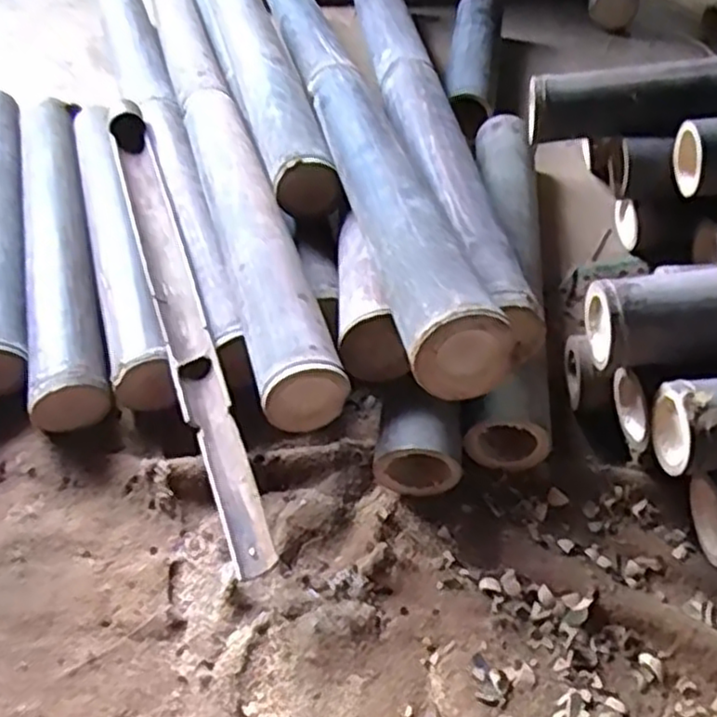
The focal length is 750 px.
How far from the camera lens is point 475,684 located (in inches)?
22.48

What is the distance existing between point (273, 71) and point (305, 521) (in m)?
0.56

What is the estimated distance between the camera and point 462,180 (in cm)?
71.0

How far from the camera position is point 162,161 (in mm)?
915

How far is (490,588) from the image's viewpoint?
2.035ft

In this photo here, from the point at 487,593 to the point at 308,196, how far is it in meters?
0.45

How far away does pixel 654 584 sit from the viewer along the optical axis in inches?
24.15

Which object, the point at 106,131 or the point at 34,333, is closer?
the point at 34,333

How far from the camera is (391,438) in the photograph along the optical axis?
0.66 metres

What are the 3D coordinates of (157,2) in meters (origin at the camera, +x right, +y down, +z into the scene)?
(-0.344, -0.609, 1.275)

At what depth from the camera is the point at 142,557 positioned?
25.95 inches

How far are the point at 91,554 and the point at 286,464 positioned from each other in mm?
191

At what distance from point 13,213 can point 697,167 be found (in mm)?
767

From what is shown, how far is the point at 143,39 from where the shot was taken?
116.4 cm

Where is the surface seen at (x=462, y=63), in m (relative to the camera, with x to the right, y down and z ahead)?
(0.146, -0.415, 1.050)

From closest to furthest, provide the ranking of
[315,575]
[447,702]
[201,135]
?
[447,702], [315,575], [201,135]

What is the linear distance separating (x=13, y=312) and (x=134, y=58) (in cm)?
51.8

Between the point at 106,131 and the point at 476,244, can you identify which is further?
the point at 106,131

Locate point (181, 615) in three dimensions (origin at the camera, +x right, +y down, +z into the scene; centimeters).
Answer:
(-14.8, 21.5, 62.3)

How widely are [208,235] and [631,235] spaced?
494 mm

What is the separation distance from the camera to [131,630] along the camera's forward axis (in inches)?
24.31

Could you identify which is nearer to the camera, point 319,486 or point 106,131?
point 319,486

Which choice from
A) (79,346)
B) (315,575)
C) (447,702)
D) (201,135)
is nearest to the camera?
(447,702)
